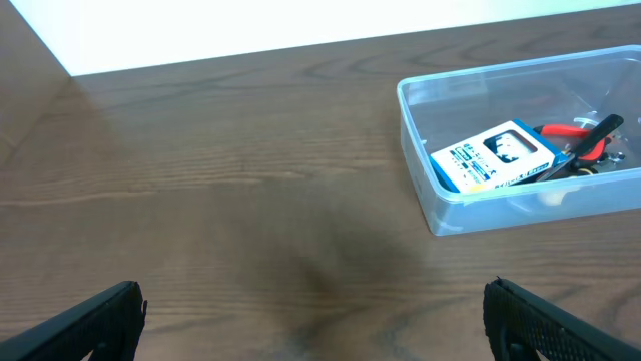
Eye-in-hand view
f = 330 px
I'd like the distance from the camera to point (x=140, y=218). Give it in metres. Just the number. 0.443
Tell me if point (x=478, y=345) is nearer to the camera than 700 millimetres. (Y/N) Y
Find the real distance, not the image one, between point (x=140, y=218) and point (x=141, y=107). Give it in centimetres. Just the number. 26.0
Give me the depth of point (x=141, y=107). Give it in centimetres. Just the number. 60.1
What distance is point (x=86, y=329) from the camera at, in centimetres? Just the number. 6.9
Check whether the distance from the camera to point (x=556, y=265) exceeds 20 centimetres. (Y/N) Y
